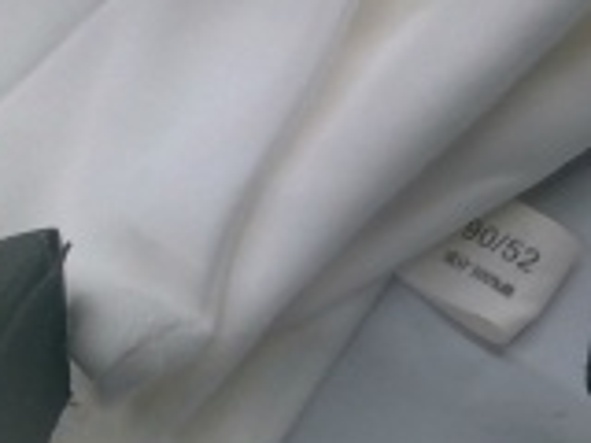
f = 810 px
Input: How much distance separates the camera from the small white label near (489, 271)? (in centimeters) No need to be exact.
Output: Close to 13 centimeters.
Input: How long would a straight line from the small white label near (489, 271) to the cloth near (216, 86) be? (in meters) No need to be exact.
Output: Straight line: 0.05 meters.
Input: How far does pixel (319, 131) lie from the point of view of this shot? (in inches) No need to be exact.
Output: The depth is 5 inches.
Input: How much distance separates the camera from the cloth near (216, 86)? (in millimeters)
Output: Depth: 125 millimeters.
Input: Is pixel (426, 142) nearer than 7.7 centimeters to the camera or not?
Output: No.
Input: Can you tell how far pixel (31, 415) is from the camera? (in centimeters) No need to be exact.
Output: The camera is 8 centimeters from pixel (31, 415).
